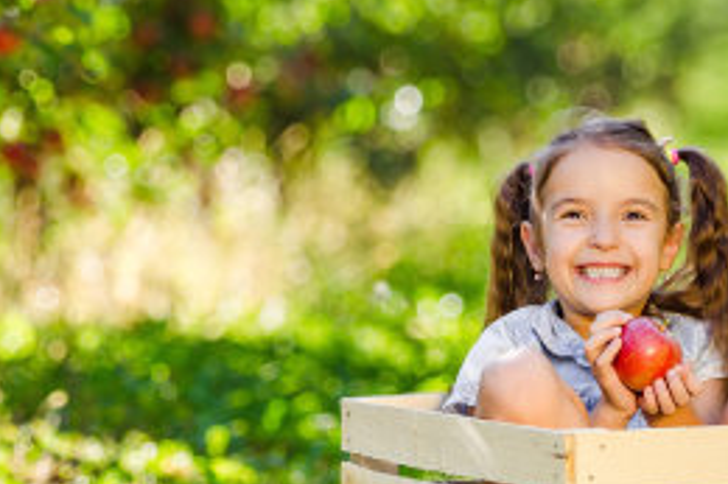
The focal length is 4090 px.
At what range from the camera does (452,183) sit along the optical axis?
30996 mm

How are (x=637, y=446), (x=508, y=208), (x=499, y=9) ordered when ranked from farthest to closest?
(x=499, y=9), (x=508, y=208), (x=637, y=446)

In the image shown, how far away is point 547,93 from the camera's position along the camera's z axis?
30734mm

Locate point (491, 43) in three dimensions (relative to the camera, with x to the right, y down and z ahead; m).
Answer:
(0.81, -1.26, 25.92)

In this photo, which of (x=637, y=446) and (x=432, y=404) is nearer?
(x=637, y=446)

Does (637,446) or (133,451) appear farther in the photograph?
(133,451)

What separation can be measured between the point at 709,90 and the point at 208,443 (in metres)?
58.1

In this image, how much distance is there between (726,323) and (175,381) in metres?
6.52

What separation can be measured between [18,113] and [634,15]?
28.3m

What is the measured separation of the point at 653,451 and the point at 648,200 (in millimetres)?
961

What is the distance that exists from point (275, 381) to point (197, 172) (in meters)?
5.75

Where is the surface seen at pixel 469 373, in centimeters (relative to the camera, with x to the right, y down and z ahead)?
(21, 27, 828)

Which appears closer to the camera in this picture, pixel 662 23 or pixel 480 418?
pixel 480 418

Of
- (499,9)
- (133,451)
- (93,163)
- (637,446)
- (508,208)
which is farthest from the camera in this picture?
(499,9)

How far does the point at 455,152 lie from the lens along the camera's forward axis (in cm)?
3004

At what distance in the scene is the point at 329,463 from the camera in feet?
42.9

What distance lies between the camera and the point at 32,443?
1287 centimetres

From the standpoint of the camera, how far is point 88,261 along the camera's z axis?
17.9 metres

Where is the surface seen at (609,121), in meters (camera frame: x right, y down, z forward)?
(0.50, -0.25, 8.41)

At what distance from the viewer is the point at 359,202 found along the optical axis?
24539mm

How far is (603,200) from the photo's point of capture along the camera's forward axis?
822cm

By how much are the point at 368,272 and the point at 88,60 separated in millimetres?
8915

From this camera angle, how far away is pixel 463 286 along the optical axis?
20.6m
